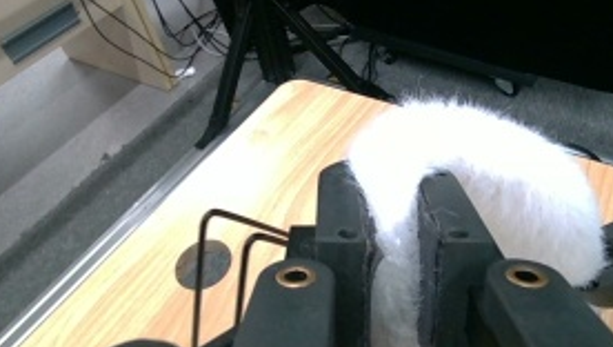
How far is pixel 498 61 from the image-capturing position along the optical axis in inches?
52.08

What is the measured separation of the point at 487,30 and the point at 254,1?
64.1 centimetres

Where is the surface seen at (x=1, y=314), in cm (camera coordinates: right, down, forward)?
(-71.1, 33.0, 115.3)

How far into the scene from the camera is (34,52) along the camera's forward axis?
4.161 ft

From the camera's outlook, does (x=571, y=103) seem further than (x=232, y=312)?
Yes

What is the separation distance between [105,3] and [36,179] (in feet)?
1.80

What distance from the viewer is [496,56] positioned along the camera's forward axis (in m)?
1.31

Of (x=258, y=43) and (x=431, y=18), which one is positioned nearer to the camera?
(x=431, y=18)

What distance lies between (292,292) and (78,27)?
147.9 cm

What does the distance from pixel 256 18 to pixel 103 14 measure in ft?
1.45

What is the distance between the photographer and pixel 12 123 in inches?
65.57

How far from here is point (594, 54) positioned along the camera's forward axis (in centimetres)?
113.6

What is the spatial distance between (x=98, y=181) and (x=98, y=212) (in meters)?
0.12

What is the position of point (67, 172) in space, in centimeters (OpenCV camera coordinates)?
(-70.0, -0.3, 144.8)

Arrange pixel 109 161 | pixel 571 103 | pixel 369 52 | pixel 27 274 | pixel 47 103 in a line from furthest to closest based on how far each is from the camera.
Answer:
1. pixel 47 103
2. pixel 369 52
3. pixel 109 161
4. pixel 571 103
5. pixel 27 274

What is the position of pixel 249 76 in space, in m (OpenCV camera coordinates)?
(-0.190, -0.329, 1.651)

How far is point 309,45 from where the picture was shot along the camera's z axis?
1.43 meters

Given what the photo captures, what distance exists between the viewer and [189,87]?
1639 mm

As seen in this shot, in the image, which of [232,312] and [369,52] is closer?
[232,312]

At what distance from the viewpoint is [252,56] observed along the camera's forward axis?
1711mm

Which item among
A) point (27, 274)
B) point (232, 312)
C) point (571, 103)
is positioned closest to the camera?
point (232, 312)

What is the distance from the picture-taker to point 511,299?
63 mm

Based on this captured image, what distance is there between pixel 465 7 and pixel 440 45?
16.3 cm
